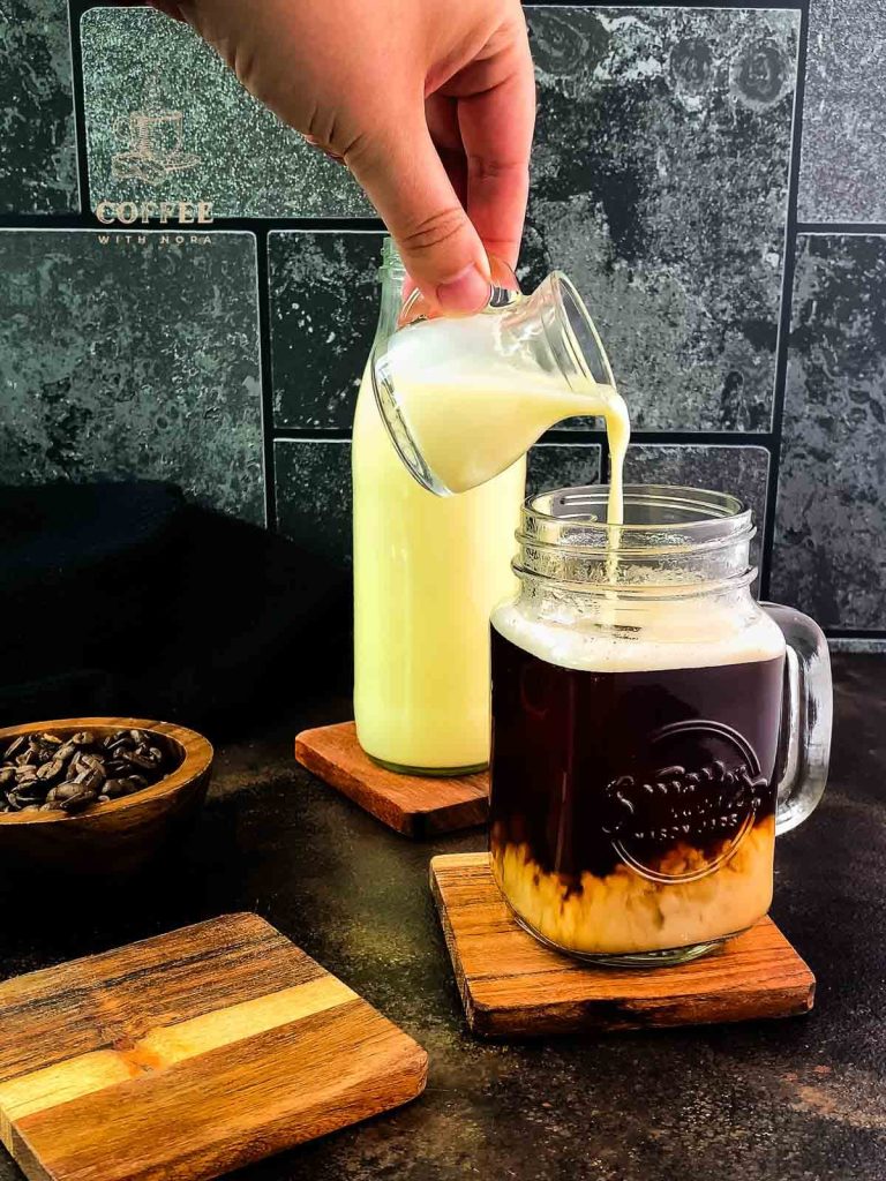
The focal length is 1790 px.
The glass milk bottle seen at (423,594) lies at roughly 65.9 cm from the camera.
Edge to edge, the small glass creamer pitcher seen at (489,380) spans 5.8 cm.
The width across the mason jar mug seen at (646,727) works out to 9.7 cm.
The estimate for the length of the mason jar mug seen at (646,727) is 13.9 cm.
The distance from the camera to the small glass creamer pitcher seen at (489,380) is 53.7 cm.
